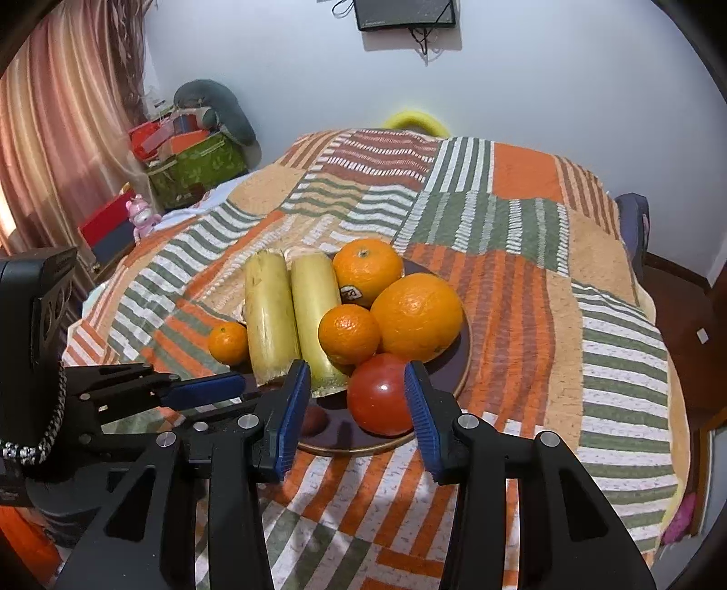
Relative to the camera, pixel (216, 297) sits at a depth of 27.6 cm.
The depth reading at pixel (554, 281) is 24.5 cm.
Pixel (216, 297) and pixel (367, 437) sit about 21.4 cm from each other.
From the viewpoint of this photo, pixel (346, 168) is 43.0 cm away.
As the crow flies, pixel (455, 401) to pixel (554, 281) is 24.3 cm.
